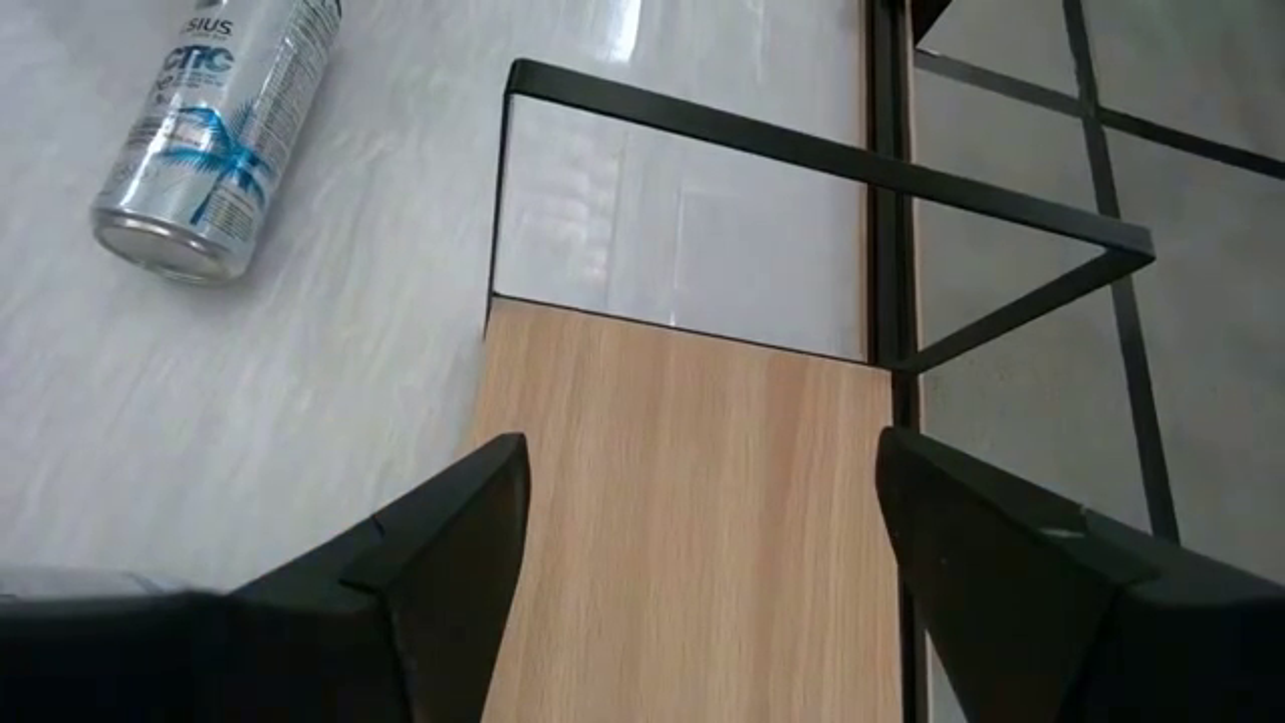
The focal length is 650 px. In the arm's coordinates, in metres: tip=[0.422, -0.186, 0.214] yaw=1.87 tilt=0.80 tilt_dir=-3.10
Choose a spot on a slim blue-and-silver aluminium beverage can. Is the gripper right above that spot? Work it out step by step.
Slim blue-and-silver aluminium beverage can: pixel (185, 197)
Going straight down, the gripper lands at: (556, 567)
Error right in the image ≈ -0.161 m
Error up in the image ≈ 0.136 m
Image right, in the arm's axes = (cos(yaw), sin(yaw)) = (cos(1.87), sin(1.87)) = (-0.295, 0.956)
Image up, in the arm's axes = (-sin(yaw), cos(yaw)) = (-0.956, -0.295)
Move = error right * image right + error up * image up = -0.161 * (-0.295, 0.956) + 0.136 * (-0.956, -0.295) = (-0.083, -0.194) m
Goal = tip + move = (0.422, -0.186) + (-0.083, -0.194) = (0.339, -0.380) m
Length of the move = sqrt((-0.083)^2 + (-0.194)^2) = 0.211 m
Lined up (within 0.02 m)? 0.211 >= 0.02, so no
